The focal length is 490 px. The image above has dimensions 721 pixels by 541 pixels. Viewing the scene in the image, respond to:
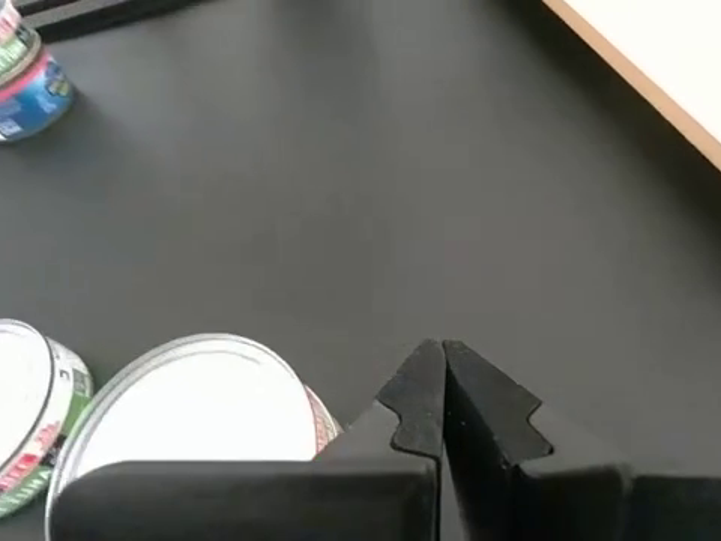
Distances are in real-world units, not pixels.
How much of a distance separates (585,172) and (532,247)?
2.32 inches

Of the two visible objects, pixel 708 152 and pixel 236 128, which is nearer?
pixel 708 152

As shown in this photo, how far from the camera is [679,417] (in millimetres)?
184

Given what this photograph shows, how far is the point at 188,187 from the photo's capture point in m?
0.321

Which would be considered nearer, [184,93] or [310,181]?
[310,181]

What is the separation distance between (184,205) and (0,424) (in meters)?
0.150

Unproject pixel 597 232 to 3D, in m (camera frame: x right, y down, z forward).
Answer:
(0.119, -0.019, 0.237)

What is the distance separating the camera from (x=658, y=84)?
224 millimetres

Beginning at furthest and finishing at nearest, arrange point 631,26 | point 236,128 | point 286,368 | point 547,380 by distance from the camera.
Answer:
point 236,128, point 631,26, point 547,380, point 286,368

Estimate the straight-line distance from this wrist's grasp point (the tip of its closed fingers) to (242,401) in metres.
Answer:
0.080

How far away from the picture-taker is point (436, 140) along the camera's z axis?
0.297 m

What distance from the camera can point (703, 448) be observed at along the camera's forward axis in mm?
176

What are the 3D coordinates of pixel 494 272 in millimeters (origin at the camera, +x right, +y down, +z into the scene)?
(67, 1, 237)

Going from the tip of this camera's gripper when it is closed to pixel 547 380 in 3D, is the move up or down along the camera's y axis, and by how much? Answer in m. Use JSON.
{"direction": "down", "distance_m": 0.028}

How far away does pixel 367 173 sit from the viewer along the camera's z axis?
0.293 metres

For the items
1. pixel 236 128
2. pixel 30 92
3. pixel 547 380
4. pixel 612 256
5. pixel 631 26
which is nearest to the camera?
pixel 547 380

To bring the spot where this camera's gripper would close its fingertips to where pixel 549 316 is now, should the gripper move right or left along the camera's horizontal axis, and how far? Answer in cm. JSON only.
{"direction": "right", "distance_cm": 6.9}

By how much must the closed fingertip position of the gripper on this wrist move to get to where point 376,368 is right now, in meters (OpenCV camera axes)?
(-0.011, 0.026, 0.116)

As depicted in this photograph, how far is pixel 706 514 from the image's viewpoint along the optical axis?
0.105ft

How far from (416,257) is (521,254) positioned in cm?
5.3

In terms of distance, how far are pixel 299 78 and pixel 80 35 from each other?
0.840 feet

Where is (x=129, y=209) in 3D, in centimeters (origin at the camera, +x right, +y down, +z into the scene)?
(-14.6, -3.9, 32.1)

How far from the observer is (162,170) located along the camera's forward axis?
336 millimetres

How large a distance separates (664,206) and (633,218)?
0.059ft

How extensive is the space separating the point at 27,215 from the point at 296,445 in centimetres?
29.4

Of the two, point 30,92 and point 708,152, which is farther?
point 30,92

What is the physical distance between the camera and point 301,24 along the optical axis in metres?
0.403
